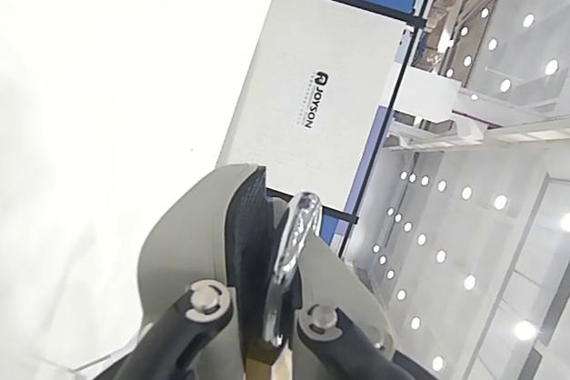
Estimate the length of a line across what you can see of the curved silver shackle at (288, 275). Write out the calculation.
True size ≈ 4.5 cm
Edges: (269, 347), (310, 193)
Apparent size = √((310 − 269)² + (347 − 193)²) = 159 px
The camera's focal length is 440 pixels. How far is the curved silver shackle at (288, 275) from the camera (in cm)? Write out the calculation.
Distance from the camera = focal length × true size / apparent size = 440 × 4.5 / 159 = 12.5 cm
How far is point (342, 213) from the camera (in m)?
3.000
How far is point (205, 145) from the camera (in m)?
0.576
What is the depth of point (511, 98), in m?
5.881
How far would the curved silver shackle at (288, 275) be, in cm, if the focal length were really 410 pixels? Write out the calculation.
Distance from the camera = focal length × true size / apparent size = 410 × 4.5 / 159 = 11.6 cm
